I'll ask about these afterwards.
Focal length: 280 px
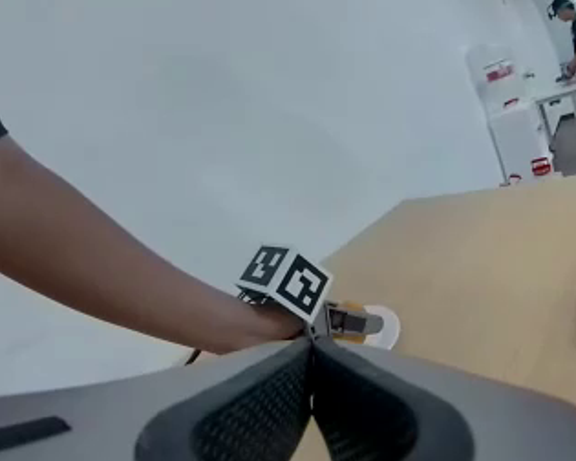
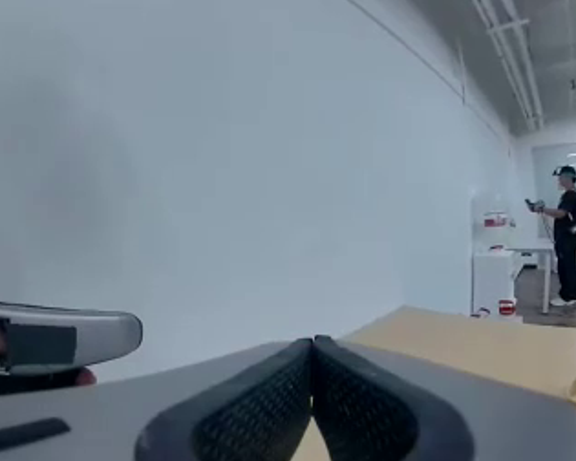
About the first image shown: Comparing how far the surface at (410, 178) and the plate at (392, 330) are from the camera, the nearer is the plate at (392, 330).
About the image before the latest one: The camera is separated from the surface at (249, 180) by 0.707 m.
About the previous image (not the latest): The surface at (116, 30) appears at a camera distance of 0.532 m.
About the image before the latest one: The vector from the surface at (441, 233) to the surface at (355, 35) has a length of 0.835 m.
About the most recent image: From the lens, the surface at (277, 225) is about 0.734 m away.
